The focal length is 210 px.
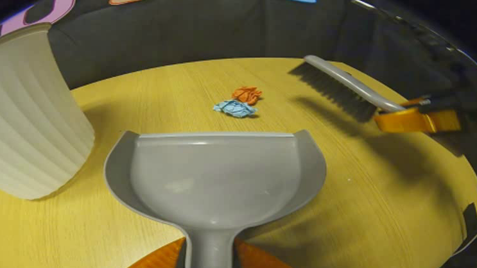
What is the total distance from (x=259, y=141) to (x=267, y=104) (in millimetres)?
166

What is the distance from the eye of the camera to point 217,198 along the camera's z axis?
18.3cm

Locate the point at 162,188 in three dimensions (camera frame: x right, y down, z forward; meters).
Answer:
(-0.076, 0.061, 0.187)

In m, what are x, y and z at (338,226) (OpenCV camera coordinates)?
(0.117, 0.110, 0.187)

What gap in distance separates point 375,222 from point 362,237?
33 mm

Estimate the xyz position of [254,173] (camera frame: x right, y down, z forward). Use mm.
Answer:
(17, 47, 209)

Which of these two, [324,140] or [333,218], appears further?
[324,140]

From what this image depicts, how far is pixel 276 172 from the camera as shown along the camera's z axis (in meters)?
0.210

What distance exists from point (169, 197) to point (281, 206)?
0.109m

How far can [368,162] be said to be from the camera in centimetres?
27.1

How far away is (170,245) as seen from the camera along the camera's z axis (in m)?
0.107

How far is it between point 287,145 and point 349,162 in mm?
112

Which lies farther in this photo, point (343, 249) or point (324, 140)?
point (324, 140)

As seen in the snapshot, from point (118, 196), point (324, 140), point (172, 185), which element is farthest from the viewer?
point (324, 140)

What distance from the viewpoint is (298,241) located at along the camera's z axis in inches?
6.81

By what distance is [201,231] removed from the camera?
0.129 meters

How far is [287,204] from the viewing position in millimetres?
173

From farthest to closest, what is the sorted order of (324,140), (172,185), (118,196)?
(324,140) > (172,185) > (118,196)

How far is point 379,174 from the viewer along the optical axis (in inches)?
9.91

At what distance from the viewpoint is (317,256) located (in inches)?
6.21

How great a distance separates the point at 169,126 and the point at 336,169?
0.884 feet

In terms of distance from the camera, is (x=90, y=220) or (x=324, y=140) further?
(x=324, y=140)

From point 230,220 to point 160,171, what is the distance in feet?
0.316
